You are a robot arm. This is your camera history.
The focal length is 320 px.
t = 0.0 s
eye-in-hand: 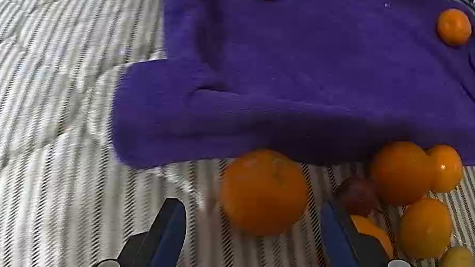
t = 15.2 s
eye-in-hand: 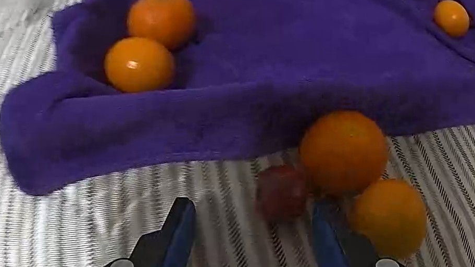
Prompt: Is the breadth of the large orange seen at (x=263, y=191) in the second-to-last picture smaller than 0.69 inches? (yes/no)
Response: no

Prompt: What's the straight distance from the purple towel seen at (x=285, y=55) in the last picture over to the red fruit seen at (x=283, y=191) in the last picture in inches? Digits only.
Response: 3.9

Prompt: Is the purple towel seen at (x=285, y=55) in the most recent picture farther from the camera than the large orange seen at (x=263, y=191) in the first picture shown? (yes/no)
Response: yes

